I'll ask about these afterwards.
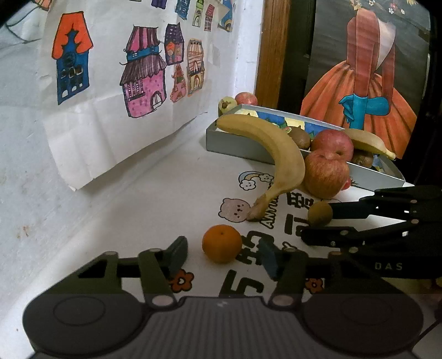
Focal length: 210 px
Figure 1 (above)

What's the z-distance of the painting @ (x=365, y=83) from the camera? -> roughly 607 mm
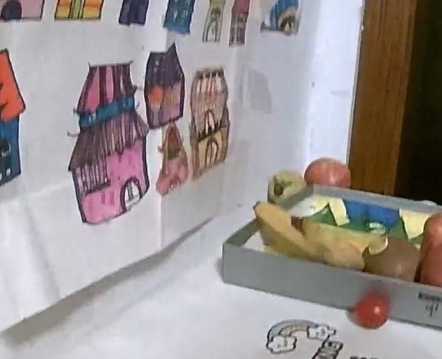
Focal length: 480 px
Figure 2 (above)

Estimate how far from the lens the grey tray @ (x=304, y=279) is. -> roughly 381 mm
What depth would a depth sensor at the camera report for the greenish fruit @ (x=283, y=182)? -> roughly 618 mm
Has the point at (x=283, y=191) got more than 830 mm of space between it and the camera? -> no
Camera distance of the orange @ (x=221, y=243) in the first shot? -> roughly 150 mm
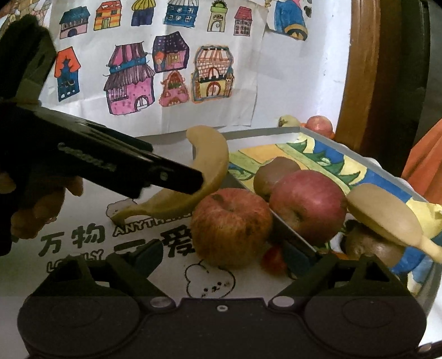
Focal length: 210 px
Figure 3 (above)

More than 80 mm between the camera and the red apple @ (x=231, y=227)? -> yes
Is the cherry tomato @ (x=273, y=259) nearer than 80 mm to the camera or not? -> no
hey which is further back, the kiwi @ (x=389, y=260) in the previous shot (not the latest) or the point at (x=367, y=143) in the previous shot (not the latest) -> the point at (x=367, y=143) in the previous shot (not the latest)
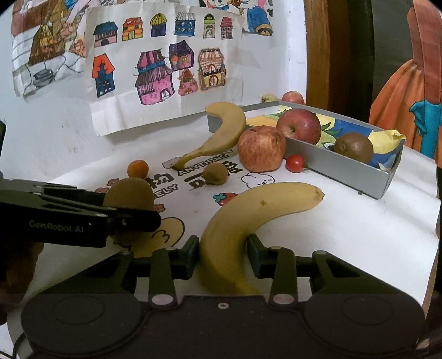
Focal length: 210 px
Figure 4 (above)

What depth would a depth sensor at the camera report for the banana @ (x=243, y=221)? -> roughly 143 mm
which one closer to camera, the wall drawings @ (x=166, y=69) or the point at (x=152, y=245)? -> the point at (x=152, y=245)
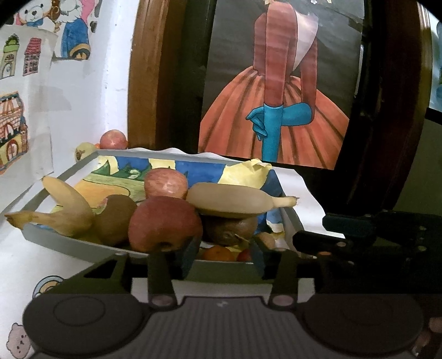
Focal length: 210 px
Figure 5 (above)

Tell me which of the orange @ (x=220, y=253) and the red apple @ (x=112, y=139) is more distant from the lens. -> the red apple
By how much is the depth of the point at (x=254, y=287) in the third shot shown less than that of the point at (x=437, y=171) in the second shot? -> 720 mm
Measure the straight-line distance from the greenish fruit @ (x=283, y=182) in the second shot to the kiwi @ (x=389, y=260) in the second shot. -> roughly 260 mm
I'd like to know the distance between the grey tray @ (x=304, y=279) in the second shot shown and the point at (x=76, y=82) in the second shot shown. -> roughly 234 mm
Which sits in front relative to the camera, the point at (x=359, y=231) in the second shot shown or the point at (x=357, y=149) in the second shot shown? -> the point at (x=359, y=231) in the second shot shown
